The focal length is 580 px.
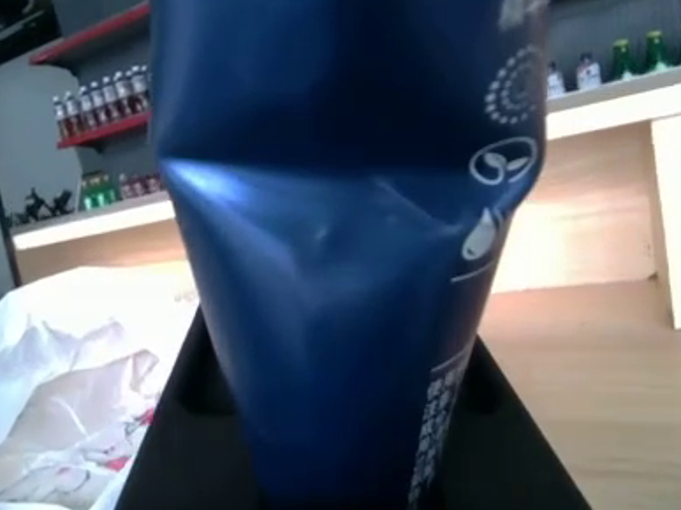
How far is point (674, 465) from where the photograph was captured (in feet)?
1.093

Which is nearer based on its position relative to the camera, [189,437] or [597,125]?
[189,437]

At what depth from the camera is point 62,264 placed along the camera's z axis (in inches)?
30.51

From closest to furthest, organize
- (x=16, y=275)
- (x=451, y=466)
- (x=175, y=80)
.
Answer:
(x=175, y=80) < (x=451, y=466) < (x=16, y=275)

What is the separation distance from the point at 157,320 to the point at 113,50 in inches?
81.14

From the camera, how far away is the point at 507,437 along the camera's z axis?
3.13 inches

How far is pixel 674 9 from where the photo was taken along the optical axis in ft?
5.830

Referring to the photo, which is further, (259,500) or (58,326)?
(58,326)

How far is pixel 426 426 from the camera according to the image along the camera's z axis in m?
0.064

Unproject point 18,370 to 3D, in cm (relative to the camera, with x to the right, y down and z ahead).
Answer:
(-31.5, 11.3, 53.6)

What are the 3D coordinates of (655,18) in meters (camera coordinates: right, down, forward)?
(0.909, -0.690, 1.806)

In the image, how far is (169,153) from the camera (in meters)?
0.055

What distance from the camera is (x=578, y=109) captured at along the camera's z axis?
17.12 inches

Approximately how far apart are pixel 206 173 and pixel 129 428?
51.7 centimetres

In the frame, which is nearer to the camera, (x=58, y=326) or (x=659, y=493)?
(x=659, y=493)

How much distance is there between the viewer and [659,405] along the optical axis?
38.3 centimetres

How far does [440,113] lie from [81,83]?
2639mm

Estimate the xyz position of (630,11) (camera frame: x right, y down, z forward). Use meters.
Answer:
(0.847, -0.718, 1.819)

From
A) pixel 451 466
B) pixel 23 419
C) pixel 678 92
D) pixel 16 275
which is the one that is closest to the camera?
pixel 451 466

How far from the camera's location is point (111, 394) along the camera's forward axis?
1.854 ft

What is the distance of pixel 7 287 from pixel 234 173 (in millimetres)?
765

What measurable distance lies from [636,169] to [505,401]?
0.498 metres

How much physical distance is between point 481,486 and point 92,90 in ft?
7.861
